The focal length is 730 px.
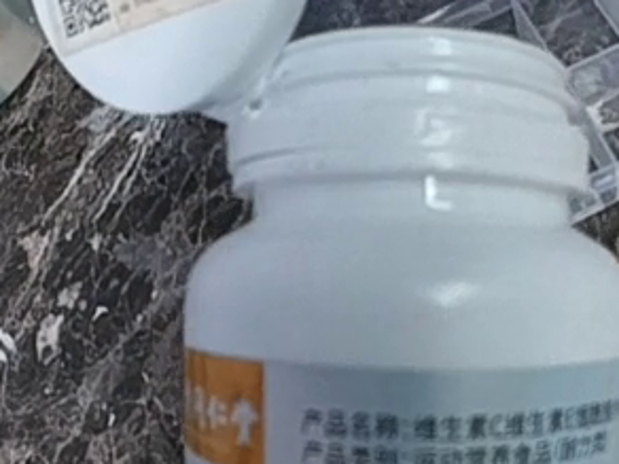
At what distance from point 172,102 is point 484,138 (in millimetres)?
32

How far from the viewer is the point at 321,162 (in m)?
0.07

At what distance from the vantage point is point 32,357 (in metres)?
0.23

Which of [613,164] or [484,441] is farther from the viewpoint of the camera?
[613,164]

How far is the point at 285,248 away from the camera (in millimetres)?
63

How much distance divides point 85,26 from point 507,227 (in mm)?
51

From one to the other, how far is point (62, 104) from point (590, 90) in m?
0.20

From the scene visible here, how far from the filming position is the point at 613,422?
6.2 centimetres

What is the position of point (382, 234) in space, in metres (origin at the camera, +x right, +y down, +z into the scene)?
(0.006, 0.000, 0.061)

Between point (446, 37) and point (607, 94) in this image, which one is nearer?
point (446, 37)

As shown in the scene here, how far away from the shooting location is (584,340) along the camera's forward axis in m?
0.06

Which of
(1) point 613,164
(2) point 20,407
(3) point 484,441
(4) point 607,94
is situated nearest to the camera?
(3) point 484,441

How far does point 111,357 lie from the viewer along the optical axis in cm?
21.5

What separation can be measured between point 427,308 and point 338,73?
23mm

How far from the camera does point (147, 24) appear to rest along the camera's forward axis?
72mm

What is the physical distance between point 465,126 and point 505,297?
0.02 metres

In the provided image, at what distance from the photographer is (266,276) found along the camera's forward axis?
0.204 feet

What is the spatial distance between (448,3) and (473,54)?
0.531 feet

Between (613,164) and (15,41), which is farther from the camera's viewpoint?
(15,41)

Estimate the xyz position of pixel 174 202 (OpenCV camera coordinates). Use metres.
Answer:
(-0.043, -0.009, 0.228)

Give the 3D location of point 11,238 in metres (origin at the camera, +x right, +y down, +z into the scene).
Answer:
(-0.111, 0.002, 0.255)

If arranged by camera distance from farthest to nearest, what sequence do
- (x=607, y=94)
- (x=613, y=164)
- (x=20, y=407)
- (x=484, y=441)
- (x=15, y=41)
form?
(x=15, y=41)
(x=20, y=407)
(x=607, y=94)
(x=613, y=164)
(x=484, y=441)

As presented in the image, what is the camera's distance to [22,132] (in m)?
0.28
